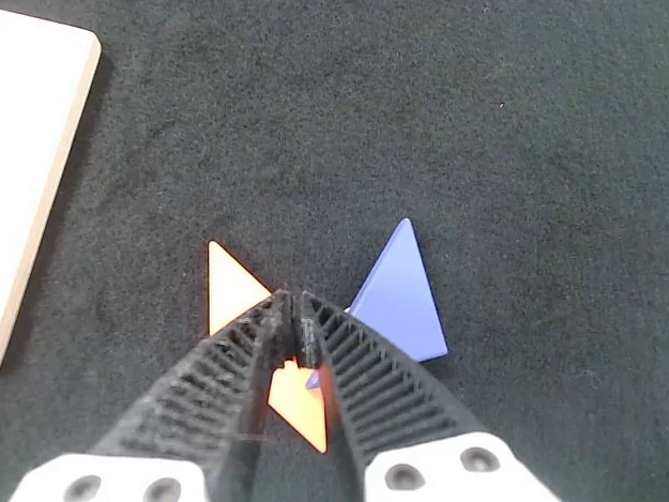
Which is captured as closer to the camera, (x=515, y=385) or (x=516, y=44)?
(x=515, y=385)

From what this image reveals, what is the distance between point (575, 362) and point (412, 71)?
131mm

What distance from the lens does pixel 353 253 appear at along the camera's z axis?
7.02 inches

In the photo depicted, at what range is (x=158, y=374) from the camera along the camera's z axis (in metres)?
0.16

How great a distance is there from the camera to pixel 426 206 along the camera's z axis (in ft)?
0.62

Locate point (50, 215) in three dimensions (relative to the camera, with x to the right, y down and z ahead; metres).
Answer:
(-0.095, -0.012, 0.163)

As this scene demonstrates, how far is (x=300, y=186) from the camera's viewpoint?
0.594ft

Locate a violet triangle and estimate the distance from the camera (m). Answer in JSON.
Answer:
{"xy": [399, 293], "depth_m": 0.161}

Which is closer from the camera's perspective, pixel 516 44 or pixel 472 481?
pixel 472 481

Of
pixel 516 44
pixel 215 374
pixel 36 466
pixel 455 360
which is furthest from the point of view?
pixel 516 44

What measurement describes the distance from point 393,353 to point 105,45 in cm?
15.9

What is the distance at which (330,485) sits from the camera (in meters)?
0.16

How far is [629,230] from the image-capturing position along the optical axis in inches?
7.91

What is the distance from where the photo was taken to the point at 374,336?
11.2 cm

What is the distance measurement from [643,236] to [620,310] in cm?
3.5

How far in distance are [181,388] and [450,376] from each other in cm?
10.6

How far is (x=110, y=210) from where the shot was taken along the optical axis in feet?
0.55

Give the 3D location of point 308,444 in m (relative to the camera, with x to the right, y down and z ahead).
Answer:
(-0.008, 0.063, 0.159)

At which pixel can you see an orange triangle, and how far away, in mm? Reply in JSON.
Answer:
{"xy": [232, 288], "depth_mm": 163}
